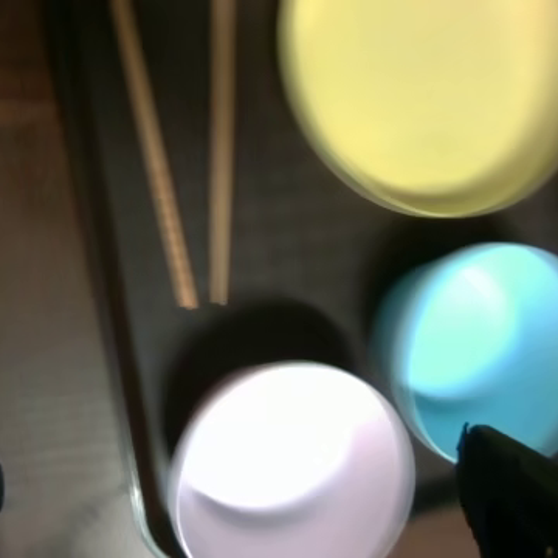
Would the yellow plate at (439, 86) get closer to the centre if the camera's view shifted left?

no

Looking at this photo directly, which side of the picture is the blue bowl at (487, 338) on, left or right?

right

